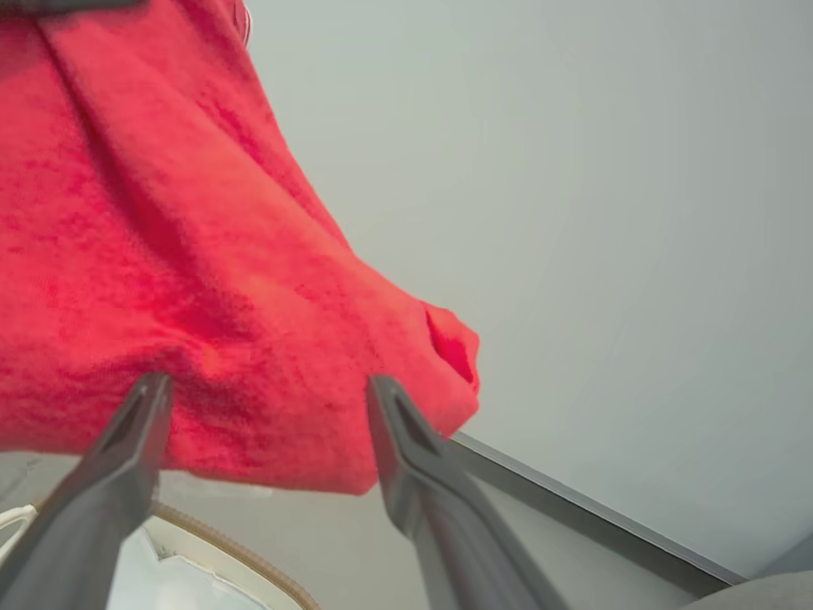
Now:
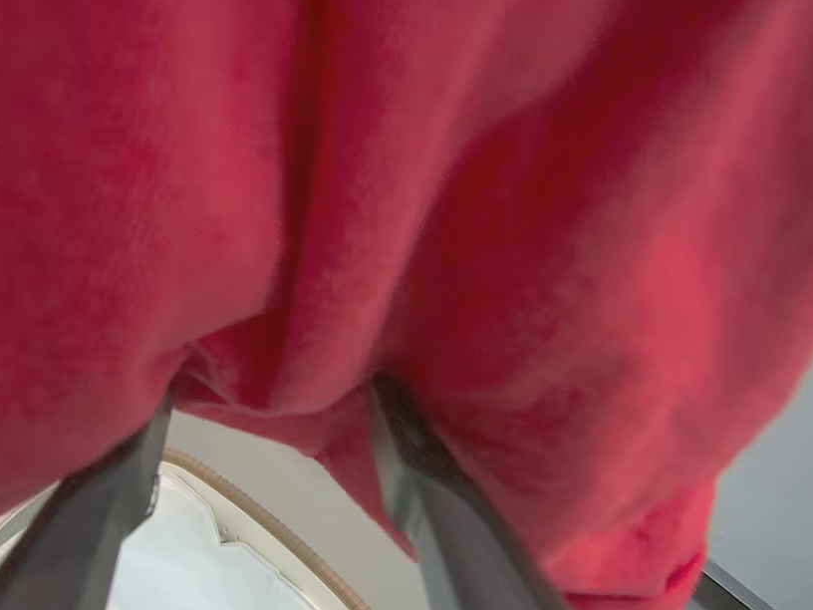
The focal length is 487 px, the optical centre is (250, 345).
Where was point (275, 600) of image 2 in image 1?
[217, 601]
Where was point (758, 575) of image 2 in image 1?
[620, 501]
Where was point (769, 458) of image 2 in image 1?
[597, 400]
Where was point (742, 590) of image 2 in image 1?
[613, 517]
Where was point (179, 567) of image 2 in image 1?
[127, 594]
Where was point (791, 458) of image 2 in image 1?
[613, 397]
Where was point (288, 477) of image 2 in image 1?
[221, 501]
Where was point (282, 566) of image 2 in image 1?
[217, 566]
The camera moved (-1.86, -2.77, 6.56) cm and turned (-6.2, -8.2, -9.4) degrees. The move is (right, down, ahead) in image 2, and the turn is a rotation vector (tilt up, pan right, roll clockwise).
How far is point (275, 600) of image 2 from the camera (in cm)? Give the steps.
Match in image 1: (217, 601)
Lens distortion: small
Corrected for the turn = (217, 601) rotated by (6.2, 8.2, 9.4) degrees = (251, 534)
Parallax in y = 534 − 600 = -66 px
Pixels from centre = 534 − 345 = 189 px
Depth = (focal length × move down − pixels from centre × move ahead) / parallax = (487 × (-2.77) − 189 × 6.56) / (-66) = (-1348.99 − 1239.84) / (-66) = -2588.83 / (-66) = 39.2 cm
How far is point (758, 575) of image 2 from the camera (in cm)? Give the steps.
Match in image 1: (620, 501)
Lens distortion: too large to triangulate
Estimated depth ≈ 46.0 cm
